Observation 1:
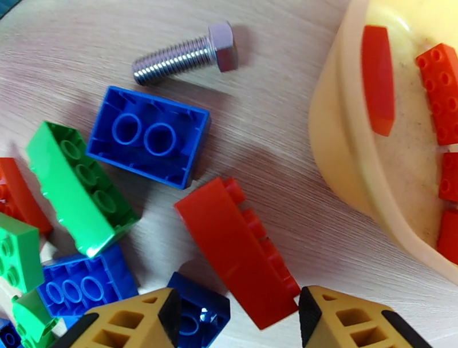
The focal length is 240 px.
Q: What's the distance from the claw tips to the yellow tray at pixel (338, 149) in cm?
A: 6.9 cm
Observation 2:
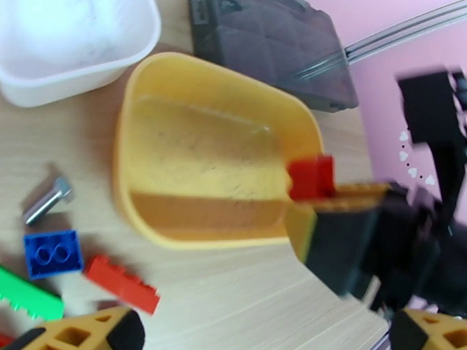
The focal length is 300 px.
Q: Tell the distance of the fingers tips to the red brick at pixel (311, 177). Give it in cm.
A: 13.0 cm
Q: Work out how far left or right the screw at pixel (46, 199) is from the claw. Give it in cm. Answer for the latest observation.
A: Left 16.9 cm
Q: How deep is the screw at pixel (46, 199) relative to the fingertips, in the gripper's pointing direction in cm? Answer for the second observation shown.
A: 9.5 cm
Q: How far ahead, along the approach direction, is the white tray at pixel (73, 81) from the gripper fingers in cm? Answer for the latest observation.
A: 13.4 cm
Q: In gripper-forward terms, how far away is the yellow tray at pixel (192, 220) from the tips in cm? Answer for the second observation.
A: 17.9 cm
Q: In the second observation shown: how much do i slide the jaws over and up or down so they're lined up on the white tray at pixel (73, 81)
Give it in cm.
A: Left 14.6 cm, up 7.3 cm
